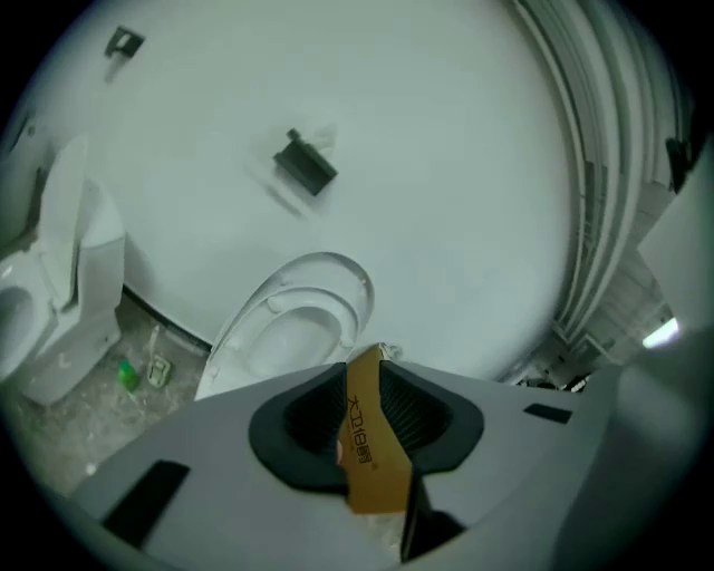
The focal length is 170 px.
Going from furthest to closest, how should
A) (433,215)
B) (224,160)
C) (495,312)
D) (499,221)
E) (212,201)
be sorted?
(495,312), (499,221), (433,215), (212,201), (224,160)

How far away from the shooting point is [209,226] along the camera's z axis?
45.6cm

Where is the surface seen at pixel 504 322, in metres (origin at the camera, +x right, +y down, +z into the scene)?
(1.275, 0.353, 1.196)

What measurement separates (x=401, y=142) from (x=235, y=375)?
926 millimetres

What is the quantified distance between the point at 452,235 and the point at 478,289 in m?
0.437

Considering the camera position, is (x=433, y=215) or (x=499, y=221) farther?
(x=499, y=221)

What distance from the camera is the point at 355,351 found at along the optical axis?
36.82 inches

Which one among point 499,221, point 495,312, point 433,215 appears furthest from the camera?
point 495,312

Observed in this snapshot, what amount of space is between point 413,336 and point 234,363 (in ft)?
2.934

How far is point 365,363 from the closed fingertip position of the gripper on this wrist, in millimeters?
880

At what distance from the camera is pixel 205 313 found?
61.8cm

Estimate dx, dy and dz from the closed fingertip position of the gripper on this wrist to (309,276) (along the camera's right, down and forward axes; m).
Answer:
(-0.147, -0.072, 0.346)

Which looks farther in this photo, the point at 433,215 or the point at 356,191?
the point at 433,215

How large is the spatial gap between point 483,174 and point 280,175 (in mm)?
760

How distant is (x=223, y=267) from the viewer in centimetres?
53.9

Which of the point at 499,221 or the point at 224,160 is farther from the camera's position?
the point at 499,221

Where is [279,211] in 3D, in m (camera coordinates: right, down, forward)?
(-0.259, -0.232, 0.493)

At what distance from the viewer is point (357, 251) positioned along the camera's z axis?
0.619m

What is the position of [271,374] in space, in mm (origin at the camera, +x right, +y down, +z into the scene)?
(-317, 330, 526)

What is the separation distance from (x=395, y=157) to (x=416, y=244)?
330 mm

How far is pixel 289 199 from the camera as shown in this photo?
1.573ft

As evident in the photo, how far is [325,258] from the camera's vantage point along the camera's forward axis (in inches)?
17.60

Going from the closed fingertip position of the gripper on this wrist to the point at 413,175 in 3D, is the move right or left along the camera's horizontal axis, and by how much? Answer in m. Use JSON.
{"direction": "right", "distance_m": 0.174}

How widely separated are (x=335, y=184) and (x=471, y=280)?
81.5cm

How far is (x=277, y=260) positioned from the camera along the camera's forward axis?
0.576 metres

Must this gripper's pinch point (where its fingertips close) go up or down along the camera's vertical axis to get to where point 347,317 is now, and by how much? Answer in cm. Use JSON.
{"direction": "down", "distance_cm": 6.0}

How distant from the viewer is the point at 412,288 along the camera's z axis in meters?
0.761
